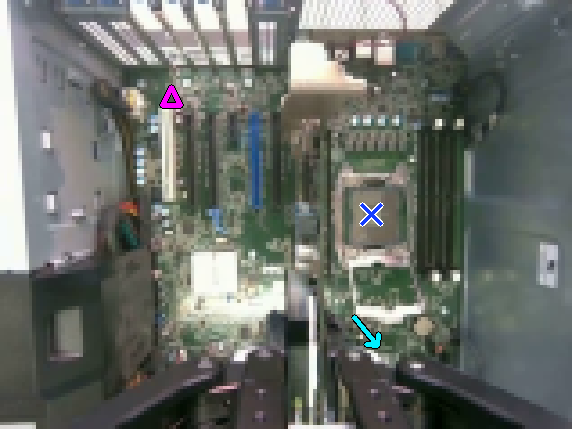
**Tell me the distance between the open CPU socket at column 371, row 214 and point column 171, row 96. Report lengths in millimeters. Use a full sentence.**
Taking depth into account, the open CPU socket at column 371, row 214 and point column 171, row 96 are 223 mm apart.

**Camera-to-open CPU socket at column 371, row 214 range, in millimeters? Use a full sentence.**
The distance between the camera and the open CPU socket at column 371, row 214 comes out to 348 mm.

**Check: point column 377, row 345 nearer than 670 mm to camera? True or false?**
true

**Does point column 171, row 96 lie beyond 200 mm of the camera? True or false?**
true

